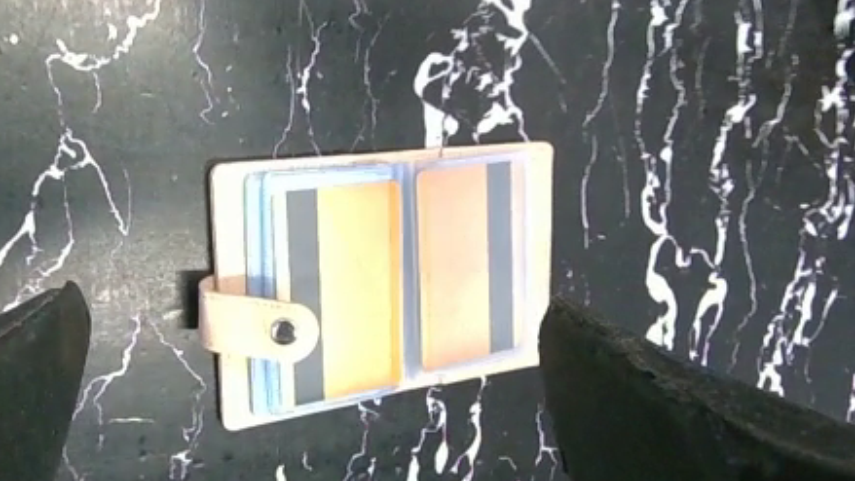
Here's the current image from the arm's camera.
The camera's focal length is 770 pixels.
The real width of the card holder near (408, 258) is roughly 9.9 centimeters.
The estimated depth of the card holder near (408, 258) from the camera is 31.4 centimeters.
